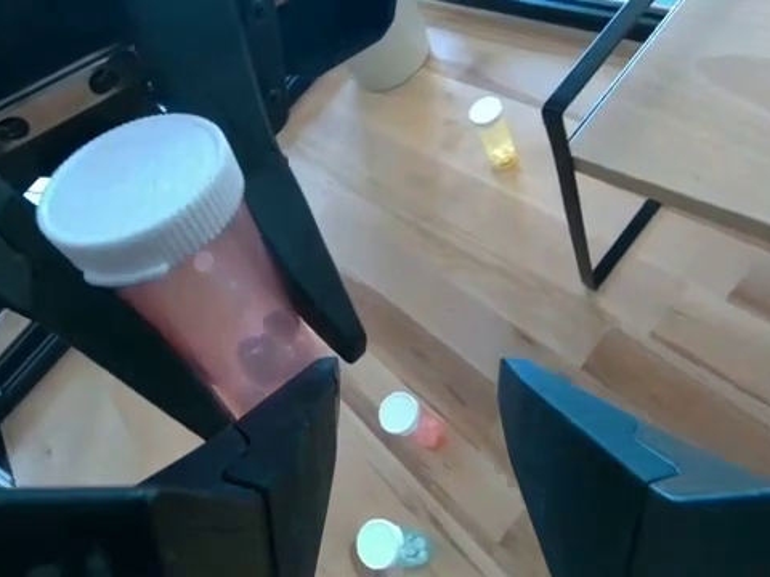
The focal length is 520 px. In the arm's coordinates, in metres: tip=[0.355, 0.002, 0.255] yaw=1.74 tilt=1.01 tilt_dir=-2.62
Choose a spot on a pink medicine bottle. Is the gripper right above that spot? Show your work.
Pink medicine bottle: pixel (146, 221)
Where the gripper would land: (605, 529)
Gap right in the image ~ -0.021 m
Gap up in the image ~ 0.009 m
Image right, in the arm's axes = (cos(yaw), sin(yaw)) = (cos(1.74), sin(1.74)) = (-0.168, 0.986)
Image up, in the arm's axes = (-sin(yaw), cos(yaw)) = (-0.986, -0.168)
Move = gap right * image right + gap up * image up = -0.021 * (-0.168, 0.986) + 0.009 * (-0.986, -0.168) = (-0.005, -0.022) m
Goal = tip + move = (0.355, 0.002) + (-0.005, -0.022) = (0.350, -0.020) m
Distance to move = sqrt((-0.005)**2 + (-0.022)**2) = 0.023 m
Lined up (within 0.02 m)? 0.023 >= 0.02, so no
